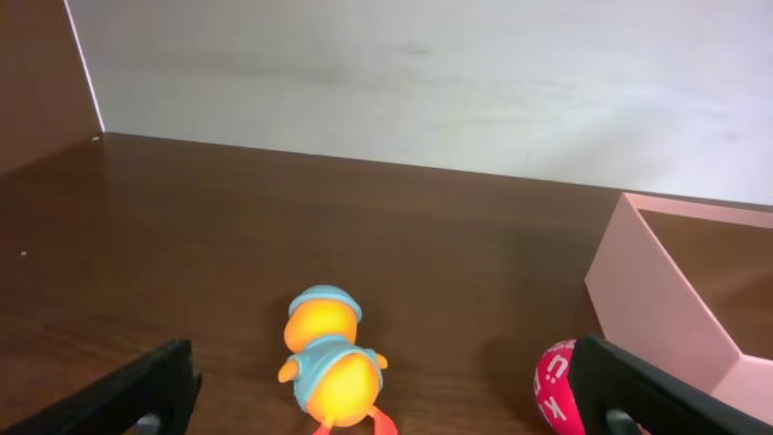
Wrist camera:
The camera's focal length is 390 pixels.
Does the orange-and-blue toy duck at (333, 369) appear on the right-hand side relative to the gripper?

No.

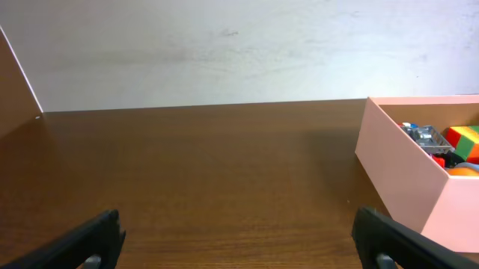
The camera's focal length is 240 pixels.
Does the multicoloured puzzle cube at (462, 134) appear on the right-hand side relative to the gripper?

Yes.

